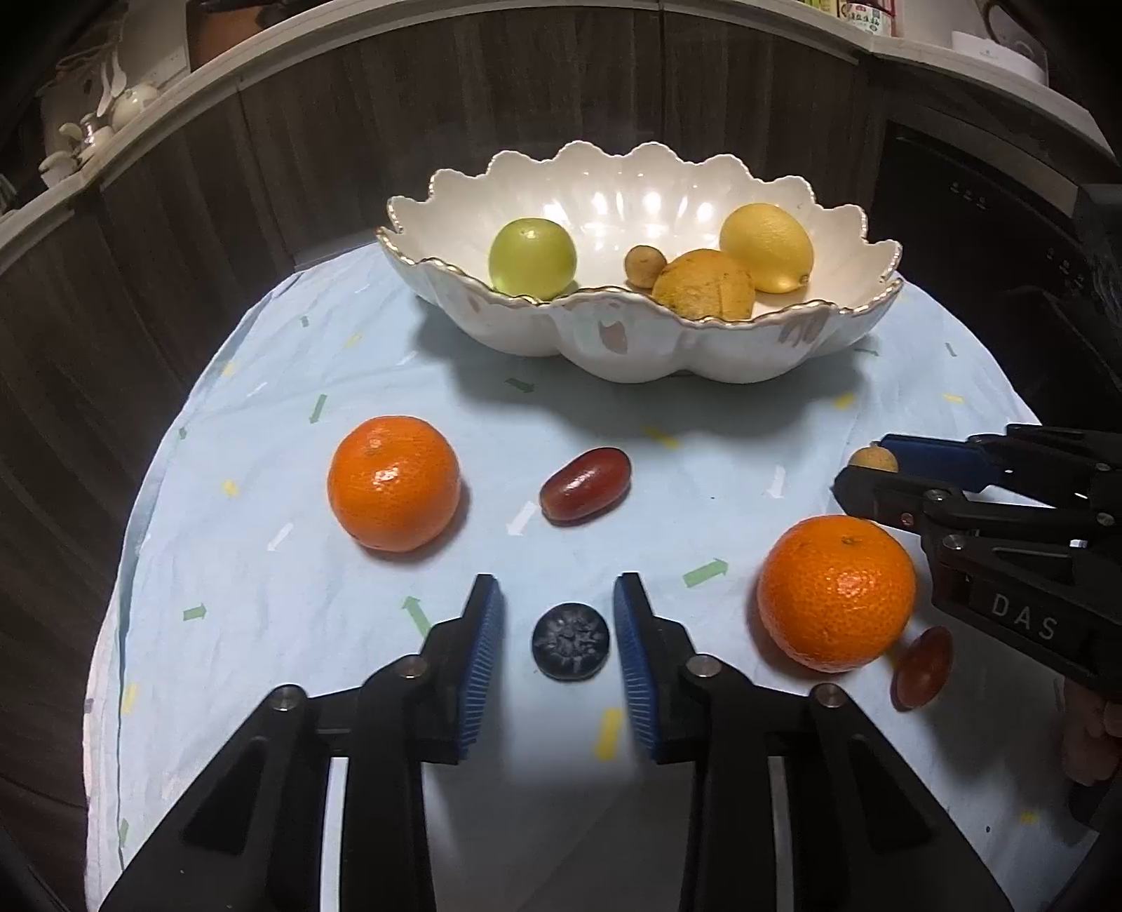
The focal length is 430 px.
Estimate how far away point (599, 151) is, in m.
0.274
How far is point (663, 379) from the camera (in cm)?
18.3
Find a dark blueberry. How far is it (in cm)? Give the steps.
Position in the image: (570, 641)
Opposite edges: (531, 642), (609, 642)
Apparent span = 609 - 531 = 78 px
True span: about 2.1 cm
Distance = focal length * true span / apparent span = 430 * 2.1 / 78 = 11.6 cm
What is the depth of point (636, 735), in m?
0.099
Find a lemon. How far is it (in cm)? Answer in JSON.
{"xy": [761, 236], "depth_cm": 19.2}
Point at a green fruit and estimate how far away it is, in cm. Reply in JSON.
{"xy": [531, 257], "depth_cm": 19.5}
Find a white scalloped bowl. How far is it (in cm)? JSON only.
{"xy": [613, 204], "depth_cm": 28.4}
